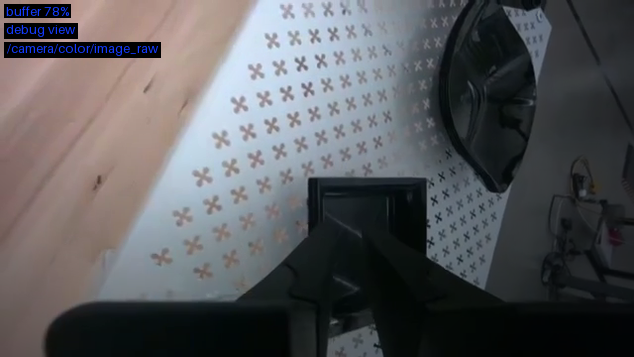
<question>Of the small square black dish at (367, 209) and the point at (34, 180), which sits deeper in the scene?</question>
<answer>the point at (34, 180)</answer>
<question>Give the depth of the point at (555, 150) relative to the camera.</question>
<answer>2.557 m</answer>
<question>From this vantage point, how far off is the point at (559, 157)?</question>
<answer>2.588 m</answer>
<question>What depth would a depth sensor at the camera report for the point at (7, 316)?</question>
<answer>0.189 m</answer>
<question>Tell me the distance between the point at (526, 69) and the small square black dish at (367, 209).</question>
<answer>0.155 m</answer>
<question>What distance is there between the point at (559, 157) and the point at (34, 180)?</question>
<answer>3.219 m</answer>
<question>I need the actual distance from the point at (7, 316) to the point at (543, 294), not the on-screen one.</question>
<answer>3.061 m</answer>
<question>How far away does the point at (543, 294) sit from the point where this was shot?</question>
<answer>2.438 m</answer>
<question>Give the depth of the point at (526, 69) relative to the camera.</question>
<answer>0.199 m</answer>
